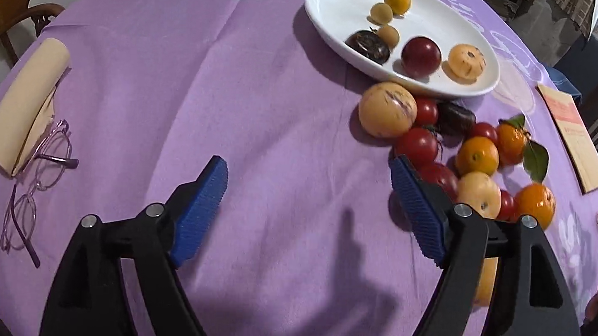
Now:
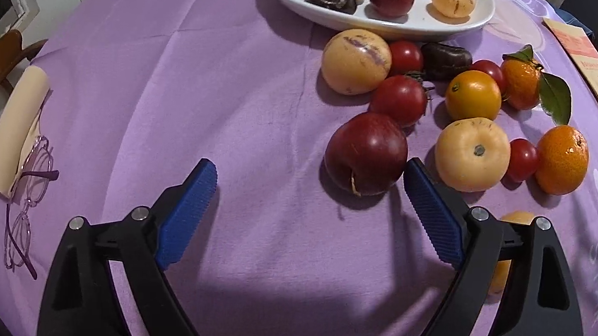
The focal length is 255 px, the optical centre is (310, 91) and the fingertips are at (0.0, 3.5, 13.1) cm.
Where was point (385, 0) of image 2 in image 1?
[414, 58]
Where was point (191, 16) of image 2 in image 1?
[229, 29]
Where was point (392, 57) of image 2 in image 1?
[417, 112]
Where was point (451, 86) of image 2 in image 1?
[470, 153]
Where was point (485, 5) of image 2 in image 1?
[492, 70]
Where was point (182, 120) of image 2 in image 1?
[227, 136]
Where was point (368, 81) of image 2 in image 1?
[397, 130]
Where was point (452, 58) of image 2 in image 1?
[461, 119]
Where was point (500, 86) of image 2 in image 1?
[497, 149]
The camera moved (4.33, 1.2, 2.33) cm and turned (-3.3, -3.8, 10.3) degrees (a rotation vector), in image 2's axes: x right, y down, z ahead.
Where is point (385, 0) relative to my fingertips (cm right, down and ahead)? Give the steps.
Match in image 1: (414, 58)
Lens distortion: small
Corrected for the turn = (414, 58) rotated by (3.3, 3.8, -10.3) degrees = (426, 21)
Disparity in x = 426 − 385 = 41 px
Pixels from centre = 426 − 310 = 116 px
Depth = (focal length × move right − pixels from centre × move ahead) / disparity = (255 × 4.33 − 116 × 2.33) / 41 = (1104.15 − 270.28) / 41 = 833.87 / 41 = 20.3 cm
Right of the camera ≈ 6.4 cm
Down from the camera ≈ -7.8 cm
From the fingertips = (right, down, depth) − fingertips = (6.4, -7.8, 20.3) − (0.0, 3.5, 13.1) = (6.4, -11.3, 7.2) cm
If I closed now, would that point be between the fingertips? no
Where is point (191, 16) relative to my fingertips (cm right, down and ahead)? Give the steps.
Match in image 1: (229, 29)
Lens distortion: too large to triangulate
Estimated depth ≈ 24.2 cm
Right of the camera ≈ -12.7 cm
Down from the camera ≈ -8.0 cm
From the fingertips = (right, down, depth) − fingertips = (-12.7, -8.0, 24.2) − (0.0, 3.5, 13.1) = (-12.7, -11.5, 11.1) cm
If I closed now, would that point be between the fingertips? no
